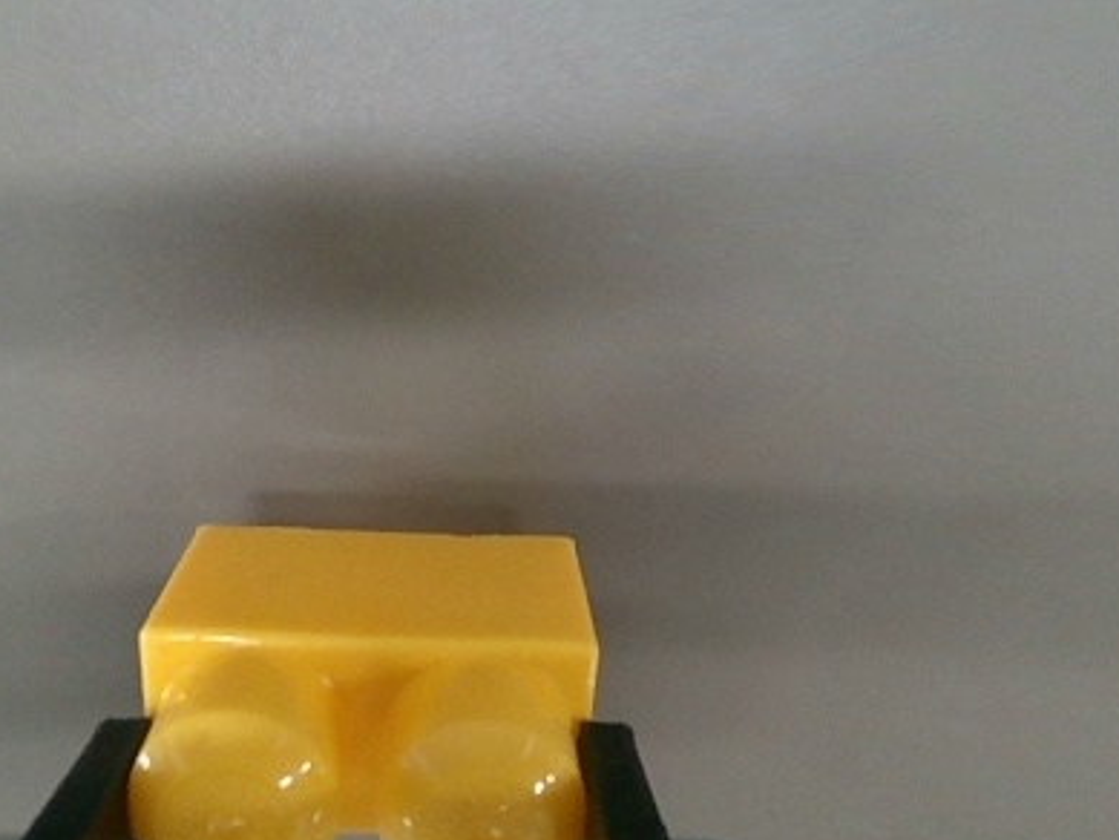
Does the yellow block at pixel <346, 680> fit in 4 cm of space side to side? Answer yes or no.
no
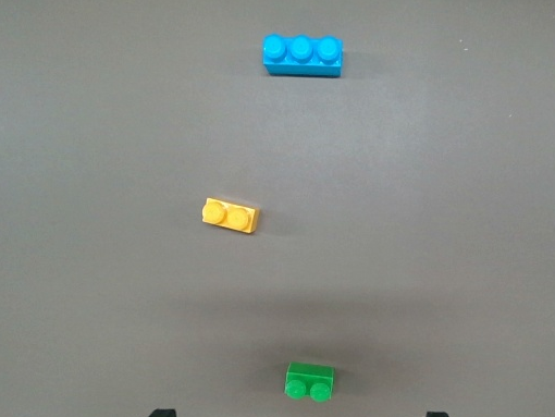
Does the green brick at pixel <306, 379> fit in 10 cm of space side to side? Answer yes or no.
yes
